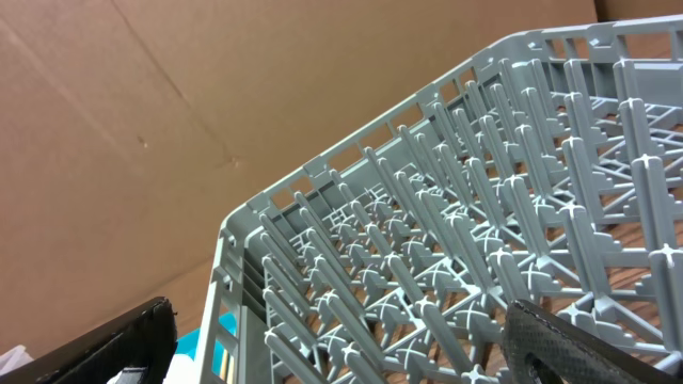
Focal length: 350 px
Prompt: Say the depth of the spot at [199, 218].
1: 29 cm 2: 64 cm
Response: 2

Prompt: which is nearer, the spot at [114, 136] or the spot at [335, 240]
1: the spot at [335, 240] 2: the spot at [114, 136]
Response: 1

Prompt: Which object lies further away from the lens, the spot at [153, 363] or the spot at [57, 161]?
1: the spot at [57, 161] 2: the spot at [153, 363]
Response: 1

